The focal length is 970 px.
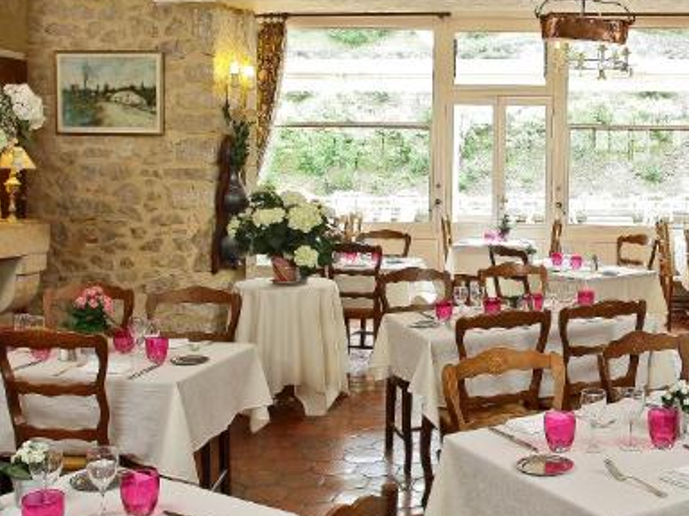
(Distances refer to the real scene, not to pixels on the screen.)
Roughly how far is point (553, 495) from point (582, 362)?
2.24m

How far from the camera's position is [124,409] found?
389 centimetres

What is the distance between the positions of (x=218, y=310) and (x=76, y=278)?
1125mm

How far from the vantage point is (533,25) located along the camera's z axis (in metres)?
9.62

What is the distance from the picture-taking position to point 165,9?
691cm

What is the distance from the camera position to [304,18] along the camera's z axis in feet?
33.4

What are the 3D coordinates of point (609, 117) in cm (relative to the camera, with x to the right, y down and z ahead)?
(275, -146, 969)

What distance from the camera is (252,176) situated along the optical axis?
9.79 meters

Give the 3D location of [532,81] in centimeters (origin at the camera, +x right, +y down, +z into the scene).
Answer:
(195, -184, 978)

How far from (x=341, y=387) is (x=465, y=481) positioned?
342 centimetres

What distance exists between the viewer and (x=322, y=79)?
10317 millimetres

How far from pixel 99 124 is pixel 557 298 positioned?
11.2ft

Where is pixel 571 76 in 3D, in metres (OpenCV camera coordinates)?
(2.36, -1.89, 9.71)

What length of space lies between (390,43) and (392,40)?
42 mm

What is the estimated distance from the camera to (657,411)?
8.99 feet

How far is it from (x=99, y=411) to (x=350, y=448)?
195 cm

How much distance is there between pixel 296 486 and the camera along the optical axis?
488cm

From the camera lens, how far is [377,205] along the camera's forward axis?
405 inches
